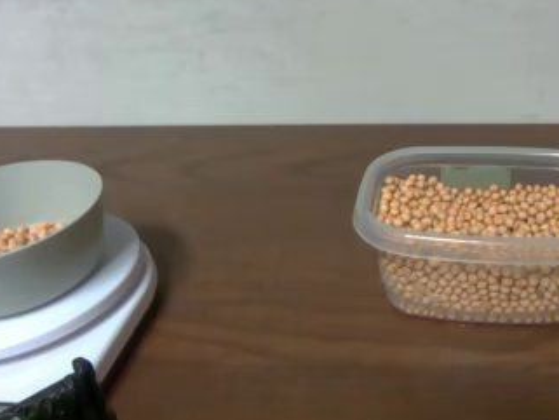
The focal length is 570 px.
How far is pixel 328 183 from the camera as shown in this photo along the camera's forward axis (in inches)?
20.11

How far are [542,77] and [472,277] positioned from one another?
1.100 ft

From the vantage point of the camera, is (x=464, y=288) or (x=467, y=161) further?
(x=467, y=161)

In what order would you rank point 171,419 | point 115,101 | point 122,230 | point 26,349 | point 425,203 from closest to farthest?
point 171,419
point 26,349
point 425,203
point 122,230
point 115,101

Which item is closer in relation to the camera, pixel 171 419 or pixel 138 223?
pixel 171 419

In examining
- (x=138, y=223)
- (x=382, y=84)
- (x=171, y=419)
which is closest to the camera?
(x=171, y=419)

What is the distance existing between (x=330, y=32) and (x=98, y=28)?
0.247 meters

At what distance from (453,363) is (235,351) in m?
0.129

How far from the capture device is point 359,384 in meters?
0.310

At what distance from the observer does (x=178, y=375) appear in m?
0.337

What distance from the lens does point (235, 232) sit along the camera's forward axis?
1.512 feet

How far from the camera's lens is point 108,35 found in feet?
2.084

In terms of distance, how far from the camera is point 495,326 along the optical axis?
1.078 feet

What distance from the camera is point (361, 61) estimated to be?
582mm

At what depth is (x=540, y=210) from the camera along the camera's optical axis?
13.61 inches

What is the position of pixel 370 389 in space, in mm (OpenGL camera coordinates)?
(50, -98, -305)

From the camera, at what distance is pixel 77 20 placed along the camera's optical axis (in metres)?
0.635

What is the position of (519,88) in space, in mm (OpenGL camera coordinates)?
(248, 127, -554)

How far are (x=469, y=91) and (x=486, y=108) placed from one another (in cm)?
2.7

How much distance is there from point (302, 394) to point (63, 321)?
13.9 cm

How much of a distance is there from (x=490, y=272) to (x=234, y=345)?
159 millimetres

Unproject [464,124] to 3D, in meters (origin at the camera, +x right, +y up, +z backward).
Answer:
(0.198, 0.092, -0.585)

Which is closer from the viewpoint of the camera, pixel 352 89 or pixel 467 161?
pixel 467 161
